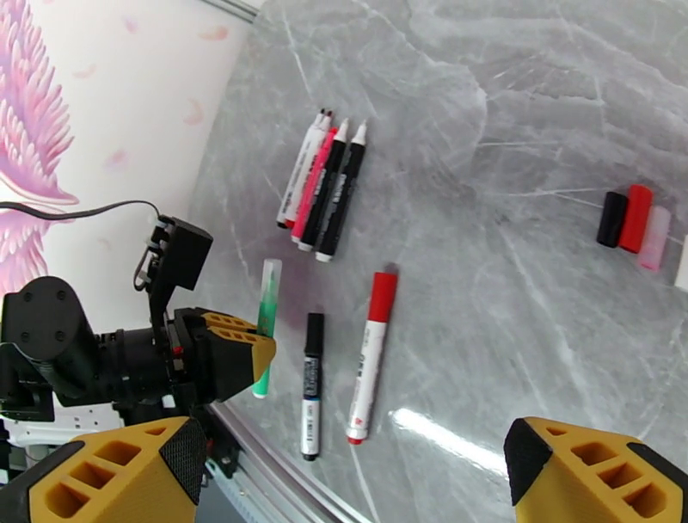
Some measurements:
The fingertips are 159 mm off the table.
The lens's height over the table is 231 mm.
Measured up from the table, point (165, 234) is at 158 mm.
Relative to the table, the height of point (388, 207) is 0 mm.
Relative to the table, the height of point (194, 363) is 130 mm.
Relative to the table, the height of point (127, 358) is 176 mm.
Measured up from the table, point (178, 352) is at 142 mm.
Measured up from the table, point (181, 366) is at 141 mm.
